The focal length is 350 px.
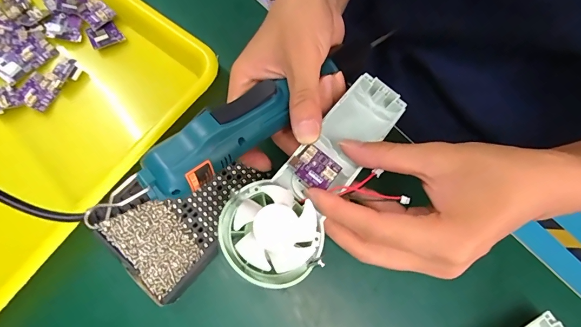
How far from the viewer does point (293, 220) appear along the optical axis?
0.201 meters

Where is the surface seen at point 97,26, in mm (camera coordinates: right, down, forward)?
(-185, -132, 335)

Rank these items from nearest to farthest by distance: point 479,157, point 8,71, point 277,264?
1. point 277,264
2. point 479,157
3. point 8,71

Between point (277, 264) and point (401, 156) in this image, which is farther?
point (401, 156)

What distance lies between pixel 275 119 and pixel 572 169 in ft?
0.635

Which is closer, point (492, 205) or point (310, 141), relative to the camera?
point (492, 205)

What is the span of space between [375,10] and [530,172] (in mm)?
230

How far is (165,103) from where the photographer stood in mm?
331

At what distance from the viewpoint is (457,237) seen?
18.5 cm

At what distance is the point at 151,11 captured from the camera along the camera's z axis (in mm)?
320

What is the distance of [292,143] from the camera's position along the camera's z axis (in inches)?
10.52

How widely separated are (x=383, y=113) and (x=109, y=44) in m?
0.266

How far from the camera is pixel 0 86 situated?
31.3 cm

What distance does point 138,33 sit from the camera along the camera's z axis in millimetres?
340

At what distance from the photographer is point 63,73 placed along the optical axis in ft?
1.042

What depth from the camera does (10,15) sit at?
0.336m

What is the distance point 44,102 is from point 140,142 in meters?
0.109

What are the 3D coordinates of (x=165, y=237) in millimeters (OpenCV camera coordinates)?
(-99, 59, 276)

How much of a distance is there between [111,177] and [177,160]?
0.334 feet

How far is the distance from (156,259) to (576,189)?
0.982 feet

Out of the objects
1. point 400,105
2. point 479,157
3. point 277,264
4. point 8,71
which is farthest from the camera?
point 8,71

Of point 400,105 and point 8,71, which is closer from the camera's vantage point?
point 400,105

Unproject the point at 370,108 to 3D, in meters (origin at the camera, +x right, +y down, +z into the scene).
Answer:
(0.062, -0.043, 0.272)
